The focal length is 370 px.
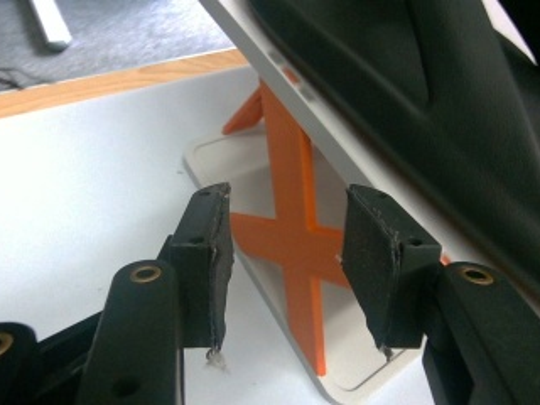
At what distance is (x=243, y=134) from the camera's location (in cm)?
36.7

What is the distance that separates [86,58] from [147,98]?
1117mm

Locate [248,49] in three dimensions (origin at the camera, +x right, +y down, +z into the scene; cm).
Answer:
(-1.1, -7.5, 18.0)

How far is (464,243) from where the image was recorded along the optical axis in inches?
5.95

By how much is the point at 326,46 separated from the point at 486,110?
7.0cm

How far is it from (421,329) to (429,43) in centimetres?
12.8

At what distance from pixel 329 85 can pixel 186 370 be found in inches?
8.28

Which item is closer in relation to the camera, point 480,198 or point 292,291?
point 480,198

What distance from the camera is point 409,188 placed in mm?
156

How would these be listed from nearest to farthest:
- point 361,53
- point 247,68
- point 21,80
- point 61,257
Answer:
point 361,53 < point 61,257 < point 247,68 < point 21,80

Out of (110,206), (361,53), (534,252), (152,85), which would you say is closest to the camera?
(534,252)

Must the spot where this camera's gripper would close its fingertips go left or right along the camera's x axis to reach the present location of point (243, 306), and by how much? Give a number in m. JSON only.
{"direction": "left", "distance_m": 0.026}

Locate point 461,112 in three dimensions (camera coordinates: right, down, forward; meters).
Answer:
(0.076, -0.036, 0.148)

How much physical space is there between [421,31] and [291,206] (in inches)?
4.16

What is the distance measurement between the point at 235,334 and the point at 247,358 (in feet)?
0.062

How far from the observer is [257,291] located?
0.296m

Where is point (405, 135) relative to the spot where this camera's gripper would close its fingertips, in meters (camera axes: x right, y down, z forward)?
(0.051, -0.035, 0.038)

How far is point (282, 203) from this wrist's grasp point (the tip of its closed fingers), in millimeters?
102

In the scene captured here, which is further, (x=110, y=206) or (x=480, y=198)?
(x=110, y=206)

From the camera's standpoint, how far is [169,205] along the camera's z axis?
0.318m

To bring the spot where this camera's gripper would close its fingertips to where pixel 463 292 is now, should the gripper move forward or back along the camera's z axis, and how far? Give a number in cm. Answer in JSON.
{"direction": "back", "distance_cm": 4.8}

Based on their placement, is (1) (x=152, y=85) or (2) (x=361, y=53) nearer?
(2) (x=361, y=53)

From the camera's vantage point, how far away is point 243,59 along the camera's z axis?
0.453 metres

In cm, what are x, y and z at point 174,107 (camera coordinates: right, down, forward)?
(-10.0, -9.9, 37.8)

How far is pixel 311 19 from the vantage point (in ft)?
0.535

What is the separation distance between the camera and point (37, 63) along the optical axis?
120.9 cm

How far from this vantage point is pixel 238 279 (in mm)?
298
